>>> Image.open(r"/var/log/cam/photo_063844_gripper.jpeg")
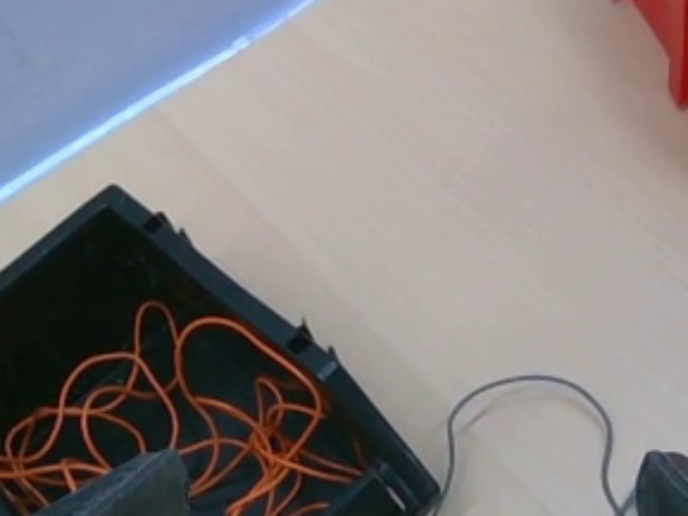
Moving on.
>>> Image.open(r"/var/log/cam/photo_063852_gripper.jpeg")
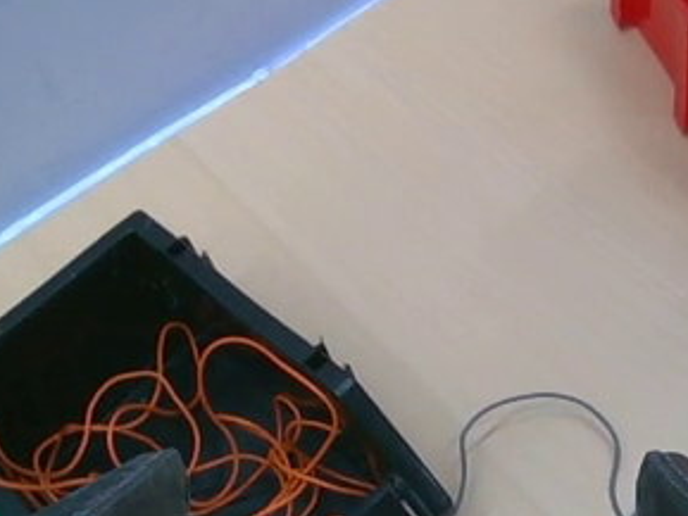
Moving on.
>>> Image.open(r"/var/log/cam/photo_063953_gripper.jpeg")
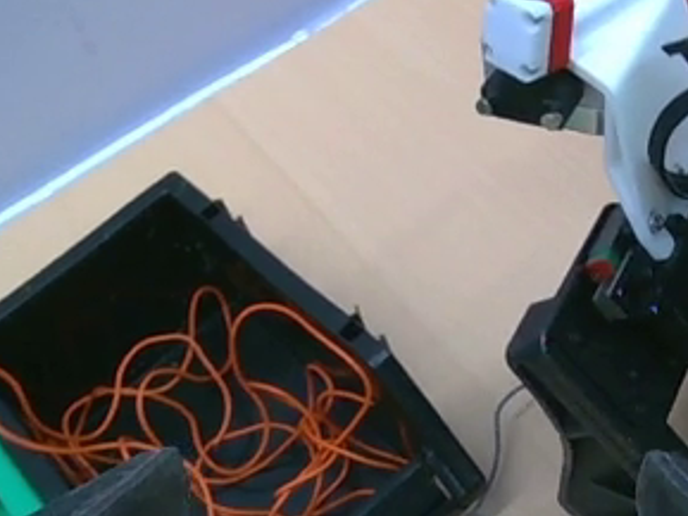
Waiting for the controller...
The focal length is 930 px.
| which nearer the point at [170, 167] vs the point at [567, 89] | The point at [567, 89]. |
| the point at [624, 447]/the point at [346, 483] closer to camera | The point at [624, 447]. |
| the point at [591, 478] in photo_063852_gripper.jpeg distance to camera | 36 centimetres. |
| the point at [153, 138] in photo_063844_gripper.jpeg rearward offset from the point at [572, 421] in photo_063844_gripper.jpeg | 16 centimetres. |
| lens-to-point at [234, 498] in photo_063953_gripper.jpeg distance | 38 centimetres. |
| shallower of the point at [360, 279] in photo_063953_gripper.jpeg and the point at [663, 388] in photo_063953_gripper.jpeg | The point at [663, 388] in photo_063953_gripper.jpeg. |
